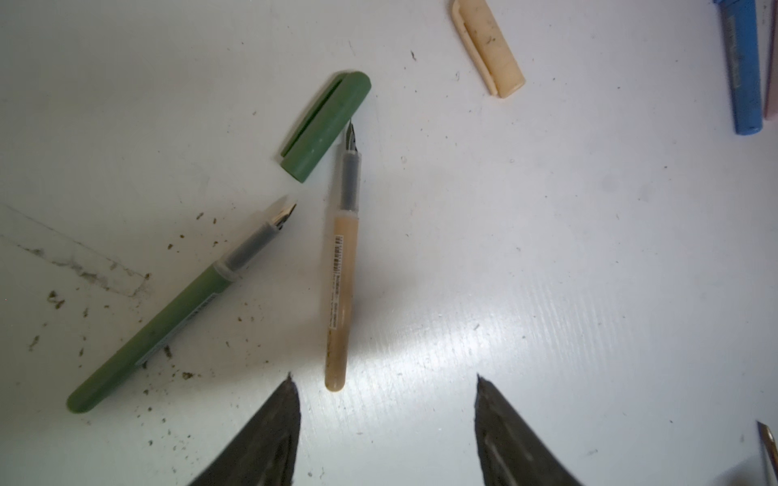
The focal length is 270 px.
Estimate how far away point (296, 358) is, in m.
0.14
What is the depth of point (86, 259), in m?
0.12
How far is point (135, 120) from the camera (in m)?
0.12
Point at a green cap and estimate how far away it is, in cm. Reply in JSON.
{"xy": [328, 117], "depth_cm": 12.7}
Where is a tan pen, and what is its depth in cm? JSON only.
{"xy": [347, 220], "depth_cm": 13.7}
